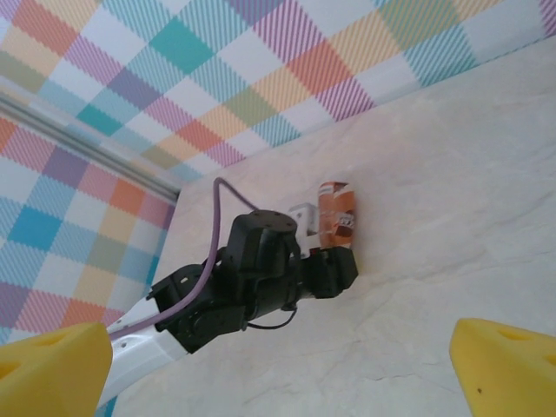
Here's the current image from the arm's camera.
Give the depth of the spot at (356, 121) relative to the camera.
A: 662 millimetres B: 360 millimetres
A
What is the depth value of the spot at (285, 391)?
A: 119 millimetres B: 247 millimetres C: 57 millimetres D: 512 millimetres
D
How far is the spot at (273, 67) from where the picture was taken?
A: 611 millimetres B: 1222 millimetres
A
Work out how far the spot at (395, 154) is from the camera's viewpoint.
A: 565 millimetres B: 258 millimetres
A
